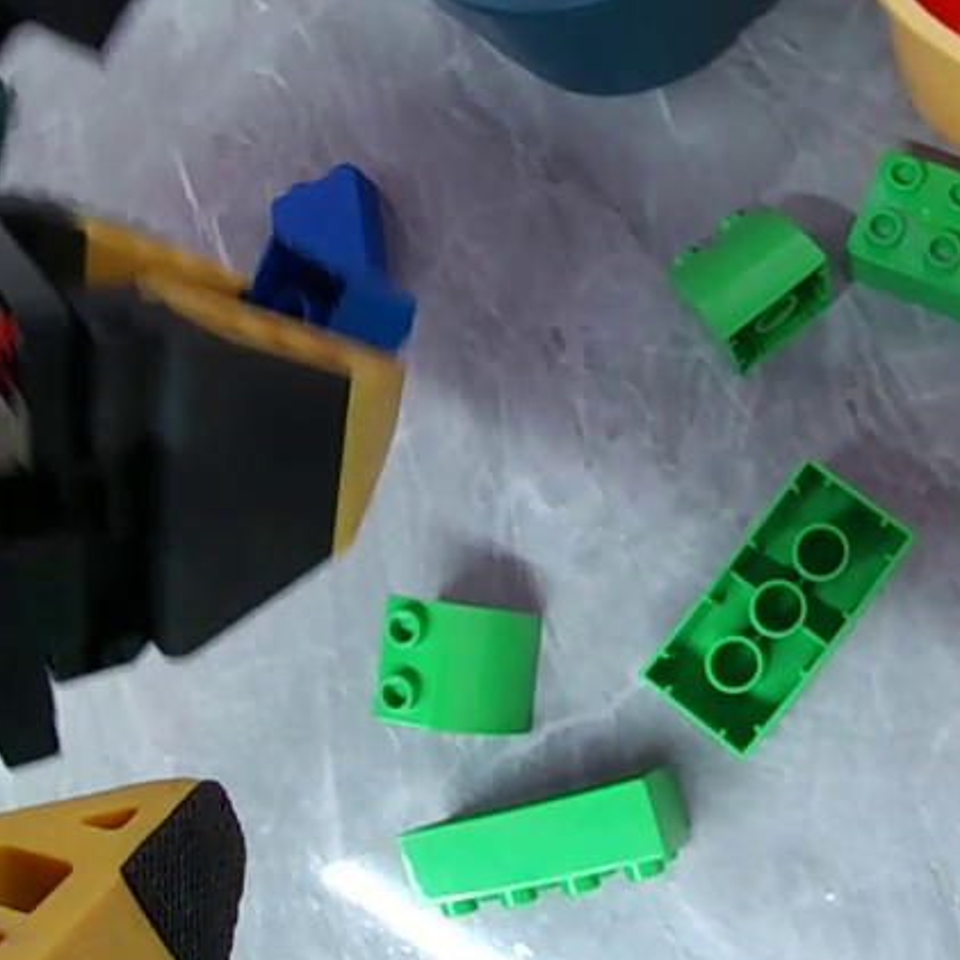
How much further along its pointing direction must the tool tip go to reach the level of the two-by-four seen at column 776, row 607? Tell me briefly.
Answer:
About 4.3 inches, forward only.
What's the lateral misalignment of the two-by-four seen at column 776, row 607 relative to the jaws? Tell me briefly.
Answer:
1.4 inches right or so.
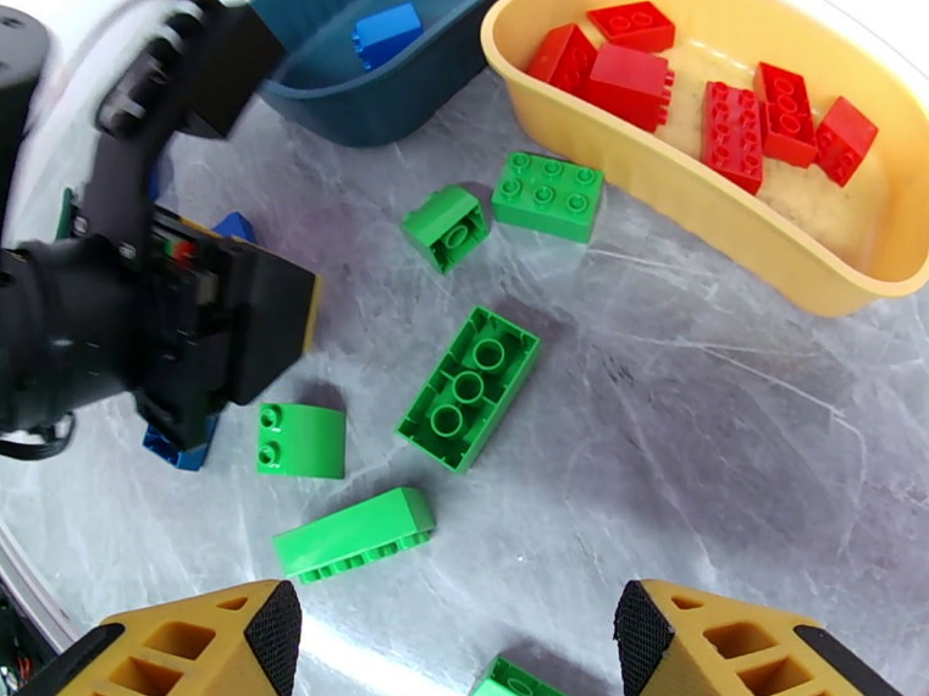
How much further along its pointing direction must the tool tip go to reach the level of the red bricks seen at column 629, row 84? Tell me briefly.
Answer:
About 7.9 inches, forward only.
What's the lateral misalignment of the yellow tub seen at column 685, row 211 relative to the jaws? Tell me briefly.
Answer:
4.0 inches right or so.
